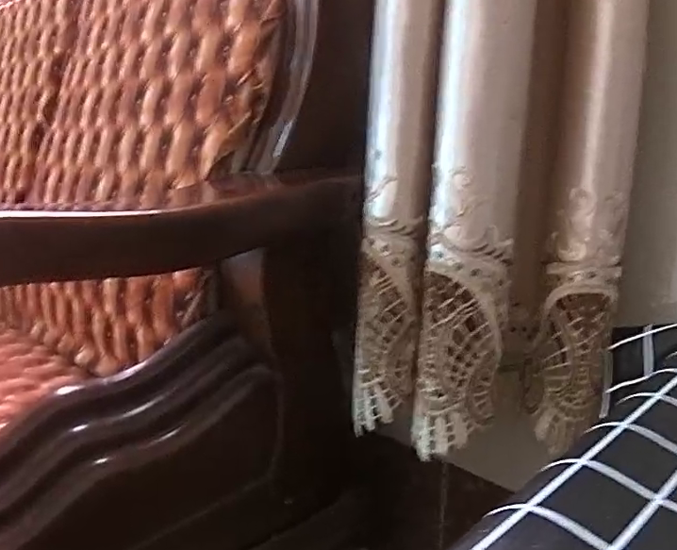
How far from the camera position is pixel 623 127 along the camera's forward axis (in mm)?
513

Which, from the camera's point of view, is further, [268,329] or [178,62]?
[178,62]

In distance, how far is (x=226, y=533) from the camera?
618 millimetres

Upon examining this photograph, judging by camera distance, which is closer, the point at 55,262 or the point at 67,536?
the point at 55,262

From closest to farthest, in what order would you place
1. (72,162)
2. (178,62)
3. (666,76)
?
(666,76) < (178,62) < (72,162)

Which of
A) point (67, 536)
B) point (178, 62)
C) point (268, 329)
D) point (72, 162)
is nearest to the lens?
point (67, 536)

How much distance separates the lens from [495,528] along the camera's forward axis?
24.6 cm

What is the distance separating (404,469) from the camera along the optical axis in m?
0.704

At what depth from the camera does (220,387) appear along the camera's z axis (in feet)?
2.060

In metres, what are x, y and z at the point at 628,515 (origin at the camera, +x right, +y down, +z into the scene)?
(0.116, 0.095, 0.253)

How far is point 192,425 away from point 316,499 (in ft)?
0.548

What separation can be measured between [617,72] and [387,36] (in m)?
0.177

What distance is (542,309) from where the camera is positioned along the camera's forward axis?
1.863 ft

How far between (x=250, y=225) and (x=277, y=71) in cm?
17.9

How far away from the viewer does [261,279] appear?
2.020ft

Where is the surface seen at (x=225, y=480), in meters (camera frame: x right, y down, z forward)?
(-0.106, 0.183, 0.617)

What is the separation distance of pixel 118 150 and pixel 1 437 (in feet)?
1.252

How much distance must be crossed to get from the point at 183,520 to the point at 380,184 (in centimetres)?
33.2

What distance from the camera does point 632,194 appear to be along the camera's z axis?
1.899 feet

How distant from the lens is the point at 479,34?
1.577 ft

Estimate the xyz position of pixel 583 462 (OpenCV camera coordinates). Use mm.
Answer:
(108, 82, 290)

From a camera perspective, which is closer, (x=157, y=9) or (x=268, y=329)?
(x=268, y=329)

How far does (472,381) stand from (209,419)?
9.21 inches
